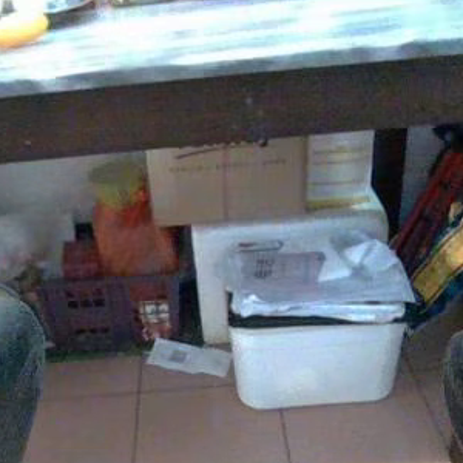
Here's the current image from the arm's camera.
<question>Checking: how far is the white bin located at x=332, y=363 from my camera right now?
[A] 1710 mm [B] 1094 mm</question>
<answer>B</answer>
